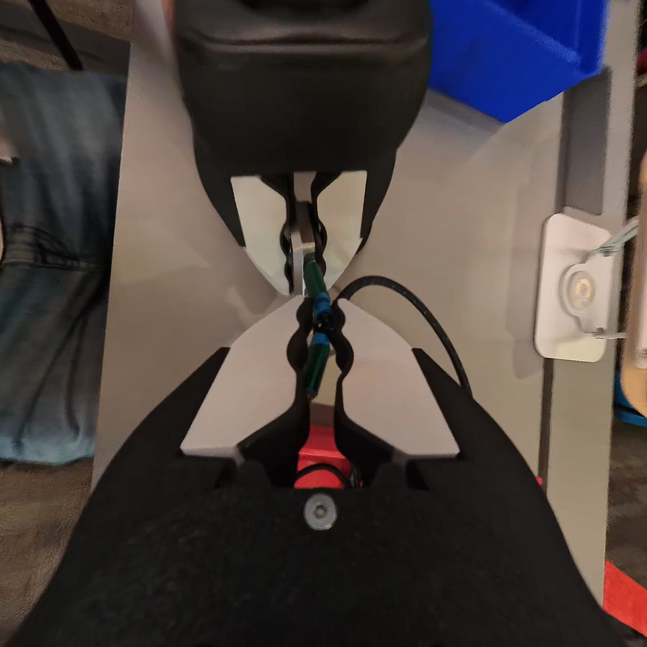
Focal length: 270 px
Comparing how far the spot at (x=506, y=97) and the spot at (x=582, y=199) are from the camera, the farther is the spot at (x=582, y=199).
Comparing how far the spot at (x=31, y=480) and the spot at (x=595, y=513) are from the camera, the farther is the spot at (x=31, y=480).
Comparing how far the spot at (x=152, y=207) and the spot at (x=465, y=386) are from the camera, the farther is the spot at (x=465, y=386).
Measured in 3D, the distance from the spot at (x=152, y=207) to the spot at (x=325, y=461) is 319 mm.
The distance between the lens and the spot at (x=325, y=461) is 310 mm.
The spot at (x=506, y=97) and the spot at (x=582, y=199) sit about 236 mm from each other.
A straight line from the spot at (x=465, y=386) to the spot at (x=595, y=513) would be 398 mm long.
